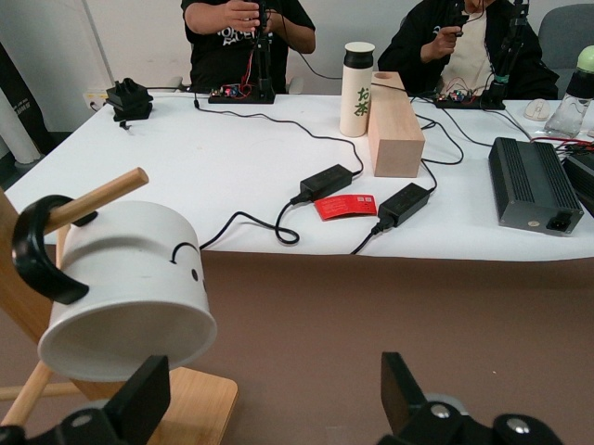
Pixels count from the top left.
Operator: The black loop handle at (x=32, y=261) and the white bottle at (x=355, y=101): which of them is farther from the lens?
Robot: The white bottle
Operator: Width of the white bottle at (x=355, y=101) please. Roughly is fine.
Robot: Approx. 66 mm
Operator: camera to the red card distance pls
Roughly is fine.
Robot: Approx. 702 mm
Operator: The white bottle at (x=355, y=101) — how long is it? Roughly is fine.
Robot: Approx. 220 mm
